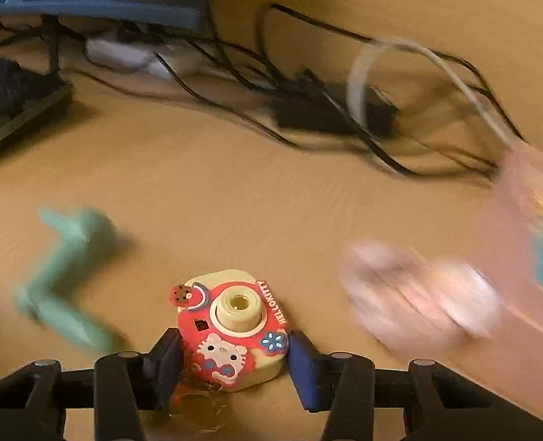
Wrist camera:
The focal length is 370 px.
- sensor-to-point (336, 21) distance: 341mm.
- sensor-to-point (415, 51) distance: 290mm.
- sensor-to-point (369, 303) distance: 173mm.
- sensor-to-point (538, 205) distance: 206mm.
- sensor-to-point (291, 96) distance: 321mm.
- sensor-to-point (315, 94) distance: 311mm.
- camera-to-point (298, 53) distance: 383mm.
